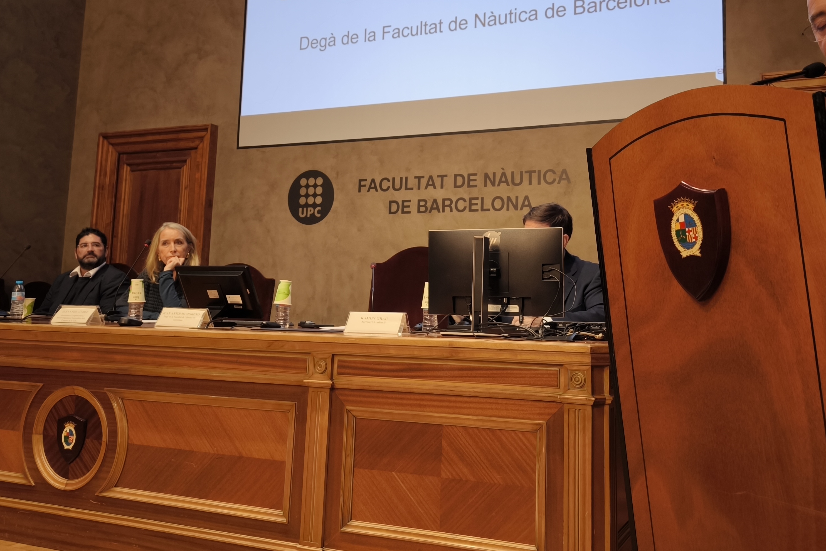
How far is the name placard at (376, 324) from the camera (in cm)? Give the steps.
Opposite edges: (346, 322), (408, 324)
Physical span ≈ 20.4 cm
Span in pixels = sqrt((408 - 346)^2 + (324 - 322)^2) = 62 px
Focal length ≈ 790 px
Depth = focal length * physical span / span in pixels = 790 * 20.4 / 62 = 259.9 cm
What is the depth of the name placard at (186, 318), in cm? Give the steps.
Opposite edges: (157, 318), (210, 320)
Physical span ≈ 19.6 cm
Span in pixels = sqrt((210 - 157)^2 + (320 - 318)^2) = 53 px
Depth = focal length * physical span / span in pixels = 790 * 19.6 / 53 = 292.2 cm
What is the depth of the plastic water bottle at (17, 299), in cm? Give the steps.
Opposite edges: (20, 279), (15, 318)
Physical span ≈ 19.6 cm
Span in pixels = sqrt((20 - 15)^2 + (318 - 279)^2) = 39 px
Depth = focal length * physical span / span in pixels = 790 * 19.6 / 39 = 397.0 cm
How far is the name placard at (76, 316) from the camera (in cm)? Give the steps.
Opposite edges: (51, 318), (102, 319)
Physical span ≈ 20.2 cm
Span in pixels = sqrt((102 - 51)^2 + (319 - 318)^2) = 51 px
Depth = focal length * physical span / span in pixels = 790 * 20.2 / 51 = 312.9 cm
